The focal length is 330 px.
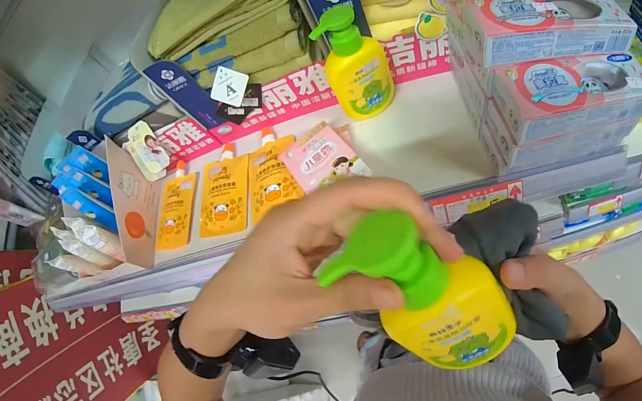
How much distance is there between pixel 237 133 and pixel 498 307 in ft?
1.293

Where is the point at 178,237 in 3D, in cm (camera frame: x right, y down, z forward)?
(-20.6, 4.9, 43.3)

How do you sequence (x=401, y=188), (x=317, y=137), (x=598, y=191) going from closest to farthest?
1. (x=401, y=188)
2. (x=317, y=137)
3. (x=598, y=191)

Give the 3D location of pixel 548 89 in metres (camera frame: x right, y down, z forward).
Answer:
(0.172, -0.092, 0.200)

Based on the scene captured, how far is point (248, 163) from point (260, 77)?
0.118 metres

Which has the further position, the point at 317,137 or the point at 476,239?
the point at 317,137

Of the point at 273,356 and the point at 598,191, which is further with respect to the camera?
the point at 598,191

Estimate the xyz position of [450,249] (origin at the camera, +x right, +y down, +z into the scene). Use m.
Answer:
(0.058, 0.022, 0.138)

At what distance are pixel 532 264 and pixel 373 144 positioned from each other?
0.254 meters

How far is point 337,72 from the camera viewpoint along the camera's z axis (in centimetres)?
31.9

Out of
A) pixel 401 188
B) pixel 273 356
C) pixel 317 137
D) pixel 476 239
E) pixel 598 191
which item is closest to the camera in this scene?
pixel 401 188

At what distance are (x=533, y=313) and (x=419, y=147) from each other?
0.231 meters

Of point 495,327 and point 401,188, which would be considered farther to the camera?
point 495,327

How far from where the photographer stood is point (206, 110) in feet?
1.299

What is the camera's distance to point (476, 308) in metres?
0.149

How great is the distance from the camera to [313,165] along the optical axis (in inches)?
13.84

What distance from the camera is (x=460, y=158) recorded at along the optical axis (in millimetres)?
330

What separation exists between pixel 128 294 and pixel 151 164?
0.805 feet

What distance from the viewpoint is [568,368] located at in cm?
18.4

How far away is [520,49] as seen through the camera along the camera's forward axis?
205 mm

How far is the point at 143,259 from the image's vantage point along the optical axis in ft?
1.415

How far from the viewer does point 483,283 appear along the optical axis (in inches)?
5.90

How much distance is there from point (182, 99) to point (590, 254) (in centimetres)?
138.7
